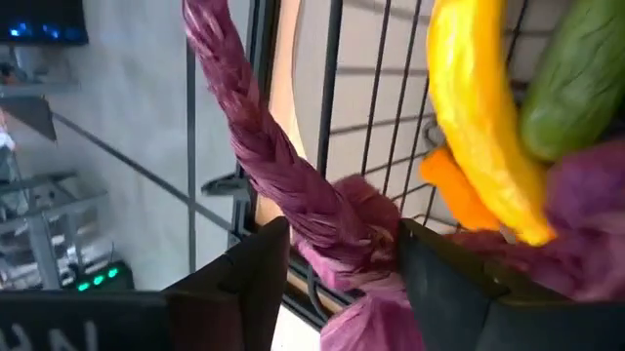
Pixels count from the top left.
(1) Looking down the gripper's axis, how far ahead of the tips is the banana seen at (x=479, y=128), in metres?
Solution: 0.085 m
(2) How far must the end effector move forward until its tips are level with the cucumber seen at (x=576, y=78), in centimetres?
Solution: 6.4 cm
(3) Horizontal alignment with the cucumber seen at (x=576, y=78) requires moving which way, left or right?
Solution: right
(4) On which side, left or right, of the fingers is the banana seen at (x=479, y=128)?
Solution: right
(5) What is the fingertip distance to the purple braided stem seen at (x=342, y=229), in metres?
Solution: 0.003 m
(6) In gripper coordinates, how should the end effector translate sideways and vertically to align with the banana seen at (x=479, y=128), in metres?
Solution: 0.084 m right, then 0.021 m up
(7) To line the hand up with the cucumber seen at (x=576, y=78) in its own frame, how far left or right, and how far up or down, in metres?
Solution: 0.117 m right, then 0.050 m up
